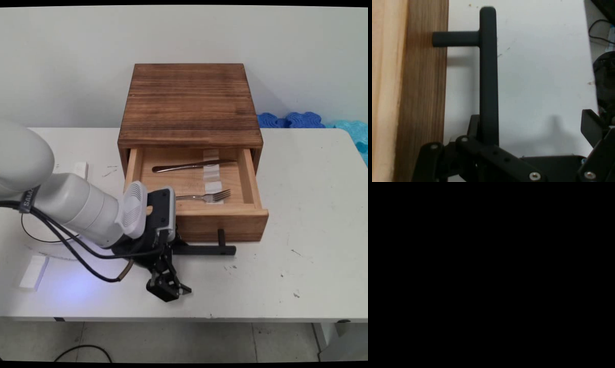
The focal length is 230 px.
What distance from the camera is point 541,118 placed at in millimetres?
239

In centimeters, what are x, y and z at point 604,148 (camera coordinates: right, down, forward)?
(5.4, 2.8, 11.4)

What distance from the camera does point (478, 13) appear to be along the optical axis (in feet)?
0.91

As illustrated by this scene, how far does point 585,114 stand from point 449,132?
0.442 ft

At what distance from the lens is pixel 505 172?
0.10 m

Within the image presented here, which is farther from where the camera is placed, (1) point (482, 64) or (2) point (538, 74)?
(2) point (538, 74)

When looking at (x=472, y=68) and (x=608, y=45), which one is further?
(x=608, y=45)

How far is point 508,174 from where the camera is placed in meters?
0.10

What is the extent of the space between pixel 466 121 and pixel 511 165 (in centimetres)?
14.4

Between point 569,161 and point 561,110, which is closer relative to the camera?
point 569,161

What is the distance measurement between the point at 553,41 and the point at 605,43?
70.5 cm

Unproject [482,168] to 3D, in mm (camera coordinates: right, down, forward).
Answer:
(-6, 39, 114)

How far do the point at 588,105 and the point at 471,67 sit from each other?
131 millimetres

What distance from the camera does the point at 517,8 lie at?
0.28 metres

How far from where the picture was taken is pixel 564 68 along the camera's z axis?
25.3 cm

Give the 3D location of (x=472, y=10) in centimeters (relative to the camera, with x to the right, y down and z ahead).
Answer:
(-2.6, -9.7, 27.8)

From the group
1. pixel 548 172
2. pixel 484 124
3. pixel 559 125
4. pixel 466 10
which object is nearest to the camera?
pixel 548 172

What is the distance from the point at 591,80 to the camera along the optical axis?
249 millimetres

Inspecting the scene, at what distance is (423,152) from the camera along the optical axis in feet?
0.40

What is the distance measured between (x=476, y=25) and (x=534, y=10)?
0.07 metres

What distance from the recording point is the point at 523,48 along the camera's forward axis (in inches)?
10.30

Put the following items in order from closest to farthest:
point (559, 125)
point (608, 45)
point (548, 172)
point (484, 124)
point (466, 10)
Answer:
1. point (548, 172)
2. point (484, 124)
3. point (559, 125)
4. point (466, 10)
5. point (608, 45)

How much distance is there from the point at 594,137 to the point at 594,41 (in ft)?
2.60
